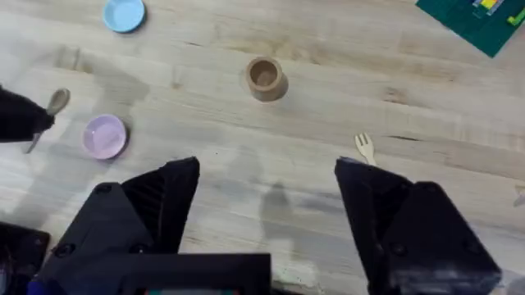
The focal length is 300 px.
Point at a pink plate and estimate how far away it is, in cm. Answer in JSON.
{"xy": [104, 132], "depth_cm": 52.9}
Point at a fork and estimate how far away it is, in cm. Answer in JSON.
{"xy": [363, 140], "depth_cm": 50.3}
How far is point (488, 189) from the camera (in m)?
0.481
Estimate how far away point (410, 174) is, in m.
0.493
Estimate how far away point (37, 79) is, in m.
0.558
